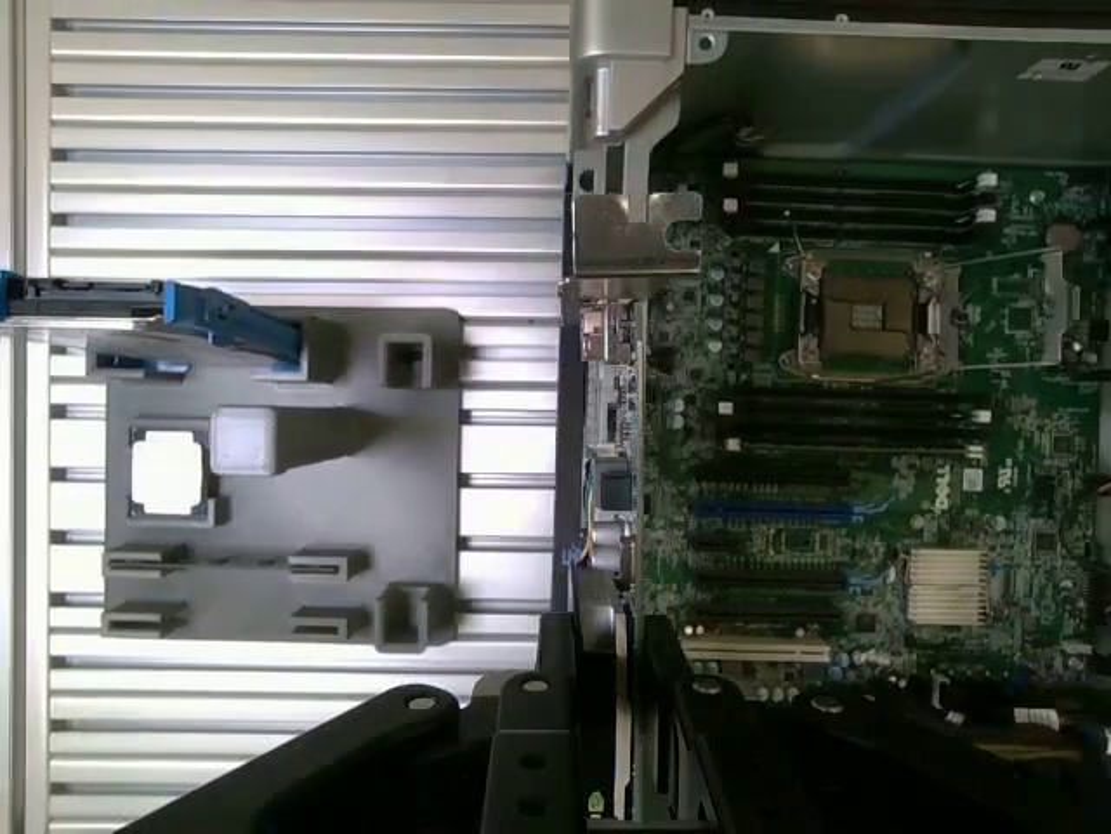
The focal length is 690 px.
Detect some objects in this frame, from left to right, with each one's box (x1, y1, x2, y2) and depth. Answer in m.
1. white square chip: [130, 431, 205, 516], 0.405 m
2. green computer motherboard: [635, 158, 1111, 700], 0.397 m

